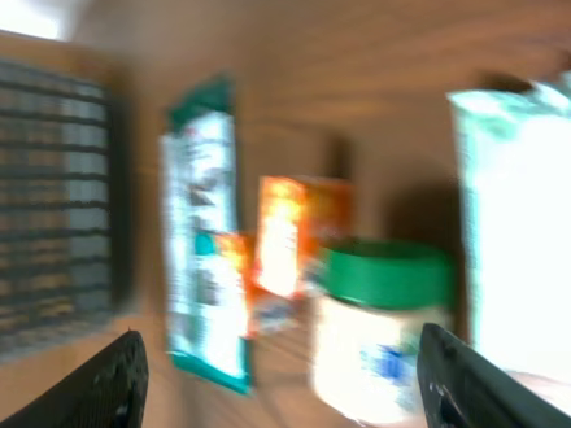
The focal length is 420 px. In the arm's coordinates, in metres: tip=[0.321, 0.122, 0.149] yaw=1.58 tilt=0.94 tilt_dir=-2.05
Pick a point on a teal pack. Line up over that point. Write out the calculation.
Teal pack: pixel (206, 345)
Going straight down, the gripper lands at: (520, 282)
Error right in the image ≈ -0.289 m
Error up in the image ≈ -0.114 m
Image right, in the arm's axes = (cos(yaw), sin(yaw)) = (cos(1.58), sin(1.58)) = (-0.009, 1.000)
Image up, in the arm's axes = (-sin(yaw), cos(yaw)) = (-1.000, -0.009)
Move = error right × image right + error up × image up = -0.289 × (-0.009, 1.000) + (-0.114) × (-1.000, -0.009) = (0.117, -0.288) m
Target = tip + move = (0.321, 0.122) + (0.117, -0.288) = (0.438, -0.166) m
Length of the move = √(0.117² + (-0.288)²) = 0.311 m
Lined up to begin with (within 0.02 m)? 0.311 ≥ 0.02, so no
